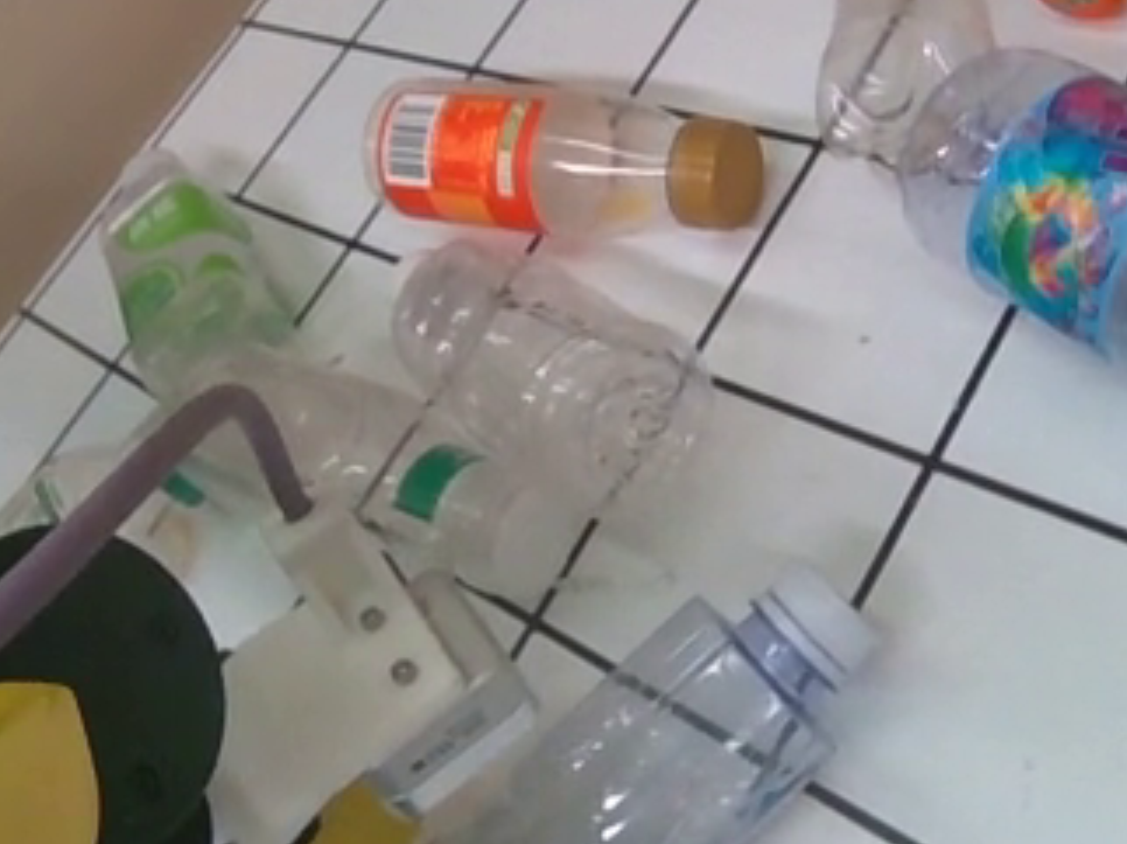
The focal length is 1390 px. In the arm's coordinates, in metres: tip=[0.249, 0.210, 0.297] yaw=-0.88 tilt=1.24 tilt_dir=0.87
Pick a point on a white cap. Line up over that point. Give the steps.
White cap: at (799, 604)
Going straight down, the gripper lands: below the picture
Offset right in the picture ~ -0.080 m
Offset up in the picture ~ 0.149 m
Picture right, in the arm's axes = (cos(yaw), sin(yaw)) = (cos(-0.88), sin(-0.88)) = (0.637, -0.771)
Picture up, in the arm's axes = (-sin(yaw), cos(yaw)) = (0.771, 0.637)
Move = offset right * picture right + offset up * picture up = -0.080 * (0.637, -0.771) + 0.149 * (0.771, 0.637) = (0.064, 0.157) m
New position = tip + move = (0.249, 0.210) + (0.064, 0.157) = (0.313, 0.367) m
Length of the move = sqrt(0.064**2 + 0.157**2) = 0.170 m
Lined up already (within 0.02 m)? 0.170 >= 0.02, so no
